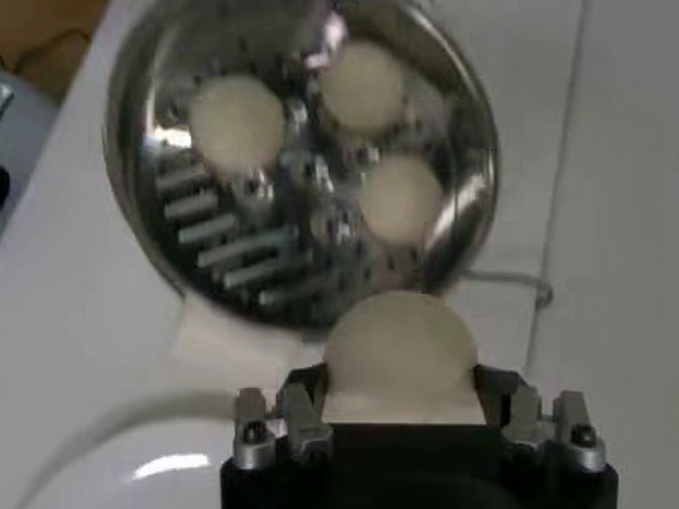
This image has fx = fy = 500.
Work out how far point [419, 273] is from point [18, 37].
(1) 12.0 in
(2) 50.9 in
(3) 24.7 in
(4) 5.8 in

2

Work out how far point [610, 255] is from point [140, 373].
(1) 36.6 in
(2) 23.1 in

2

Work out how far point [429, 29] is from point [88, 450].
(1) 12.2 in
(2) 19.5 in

2

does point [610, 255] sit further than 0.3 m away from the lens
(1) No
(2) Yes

2

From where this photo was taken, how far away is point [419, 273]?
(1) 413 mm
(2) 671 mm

1

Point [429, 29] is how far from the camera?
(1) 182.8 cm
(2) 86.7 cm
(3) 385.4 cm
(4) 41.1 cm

4

